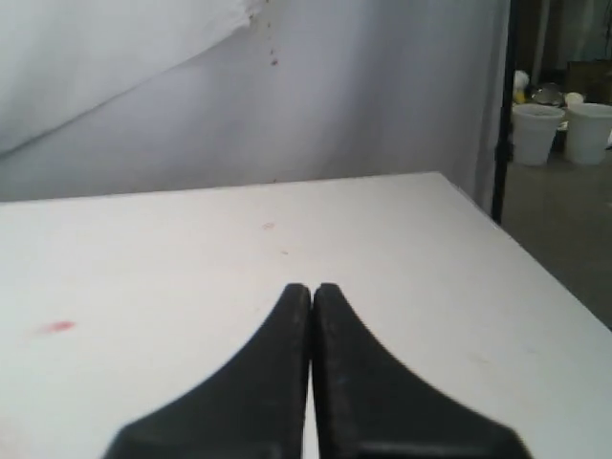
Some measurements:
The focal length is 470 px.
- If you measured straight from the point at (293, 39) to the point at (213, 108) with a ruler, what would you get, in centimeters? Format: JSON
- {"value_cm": 16.2}
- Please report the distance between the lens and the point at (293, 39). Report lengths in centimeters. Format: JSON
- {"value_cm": 69.7}
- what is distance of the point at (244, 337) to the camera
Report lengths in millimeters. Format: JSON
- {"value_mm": 393}
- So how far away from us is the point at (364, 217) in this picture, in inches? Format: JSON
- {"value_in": 23.1}
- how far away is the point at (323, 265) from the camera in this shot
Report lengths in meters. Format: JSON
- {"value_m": 0.490}
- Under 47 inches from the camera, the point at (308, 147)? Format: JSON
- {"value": true}
